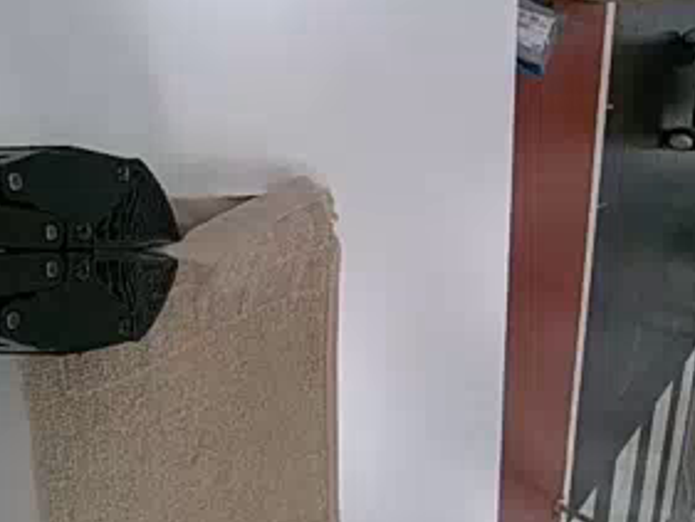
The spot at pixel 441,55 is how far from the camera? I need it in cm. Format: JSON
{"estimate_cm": 35.9}

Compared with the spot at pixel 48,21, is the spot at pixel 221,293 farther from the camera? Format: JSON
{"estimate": true}

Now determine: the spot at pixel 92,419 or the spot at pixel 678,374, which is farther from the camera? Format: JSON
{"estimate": "spot at pixel 678,374"}

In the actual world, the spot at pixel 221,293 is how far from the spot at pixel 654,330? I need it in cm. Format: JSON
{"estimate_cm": 476.8}

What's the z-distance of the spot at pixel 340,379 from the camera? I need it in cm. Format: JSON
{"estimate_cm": 34.9}

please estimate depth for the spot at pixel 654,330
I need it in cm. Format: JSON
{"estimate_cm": 426.4}

